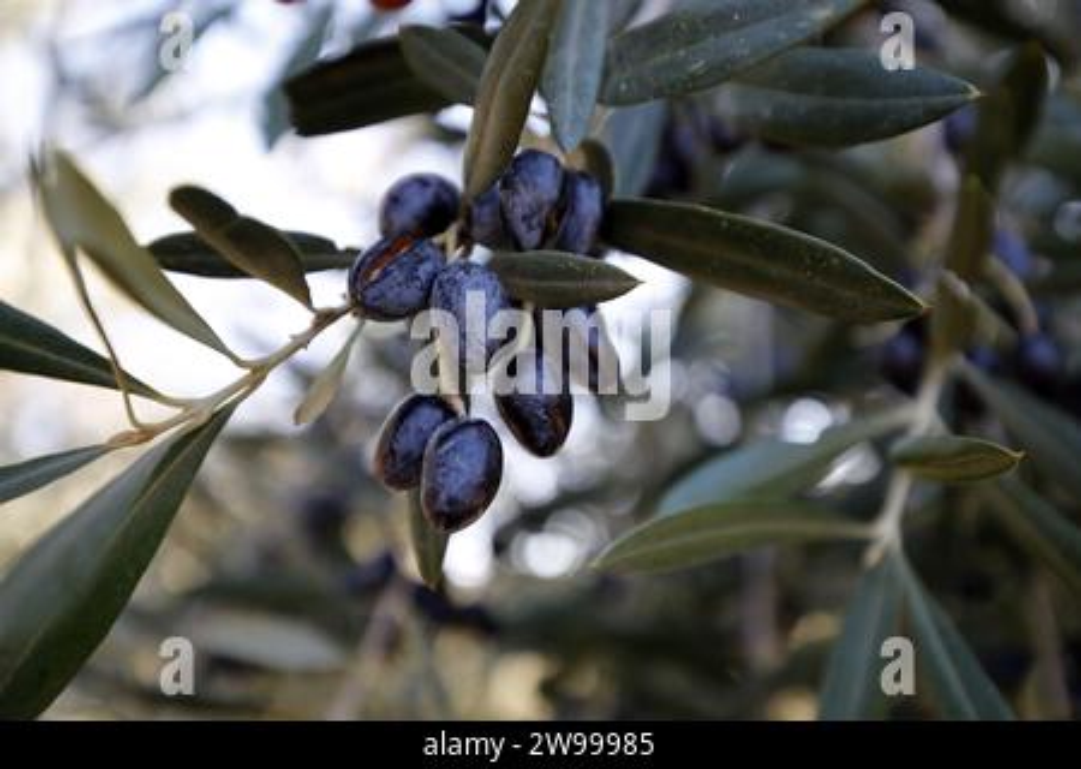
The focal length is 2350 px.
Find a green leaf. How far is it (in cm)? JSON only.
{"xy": [757, 260], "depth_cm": 40.4}
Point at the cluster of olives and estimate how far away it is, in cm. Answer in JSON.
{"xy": [469, 349], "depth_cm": 37.2}
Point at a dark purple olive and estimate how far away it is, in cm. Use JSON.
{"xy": [469, 323], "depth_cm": 37.2}
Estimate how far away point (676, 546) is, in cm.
44.4
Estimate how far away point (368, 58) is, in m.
0.45
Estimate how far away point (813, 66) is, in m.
0.45
